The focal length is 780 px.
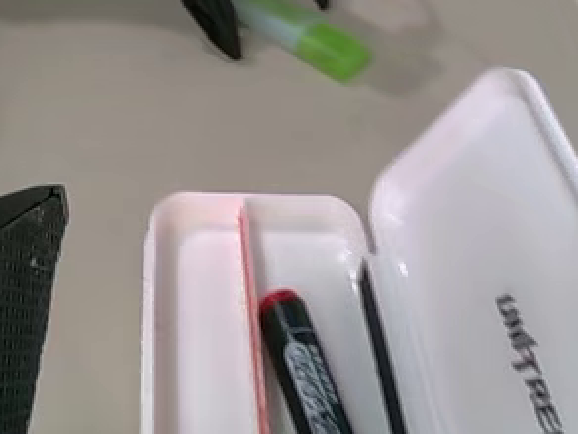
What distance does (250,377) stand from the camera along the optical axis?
29.0 cm

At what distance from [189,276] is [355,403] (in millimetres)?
83

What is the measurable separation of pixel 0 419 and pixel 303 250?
9.95 inches

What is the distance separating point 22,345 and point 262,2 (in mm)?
363

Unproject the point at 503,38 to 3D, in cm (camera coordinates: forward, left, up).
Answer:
(44.9, -12.5, 10.4)

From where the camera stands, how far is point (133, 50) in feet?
1.324

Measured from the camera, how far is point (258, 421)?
0.277m

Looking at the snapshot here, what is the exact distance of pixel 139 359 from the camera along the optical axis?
0.961 feet

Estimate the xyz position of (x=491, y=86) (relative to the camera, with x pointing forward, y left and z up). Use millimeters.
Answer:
(266, -70, 45)

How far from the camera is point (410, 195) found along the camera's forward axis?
12.07 inches

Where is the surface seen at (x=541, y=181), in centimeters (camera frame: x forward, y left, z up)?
(24.8, -8.0, 1.2)

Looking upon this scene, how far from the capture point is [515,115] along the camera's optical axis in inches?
10.13

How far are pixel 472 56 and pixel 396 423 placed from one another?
9.13 inches

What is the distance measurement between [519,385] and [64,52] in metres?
0.277

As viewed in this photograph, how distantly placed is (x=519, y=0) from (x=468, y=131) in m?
0.239

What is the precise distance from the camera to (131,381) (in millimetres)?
287

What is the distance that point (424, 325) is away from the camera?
0.291 m

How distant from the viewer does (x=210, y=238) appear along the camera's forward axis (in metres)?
0.331
